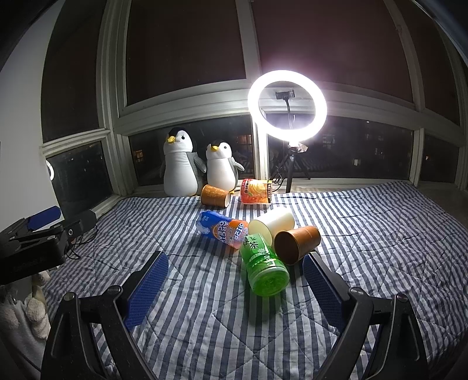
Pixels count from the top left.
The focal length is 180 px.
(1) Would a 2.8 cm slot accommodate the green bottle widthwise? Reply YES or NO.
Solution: NO
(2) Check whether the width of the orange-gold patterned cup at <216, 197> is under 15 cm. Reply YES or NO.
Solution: YES
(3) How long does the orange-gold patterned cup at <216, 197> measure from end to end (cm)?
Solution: 9.9
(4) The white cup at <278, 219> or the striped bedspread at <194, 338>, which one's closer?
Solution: striped bedspread
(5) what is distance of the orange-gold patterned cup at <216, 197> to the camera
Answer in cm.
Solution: 59.7
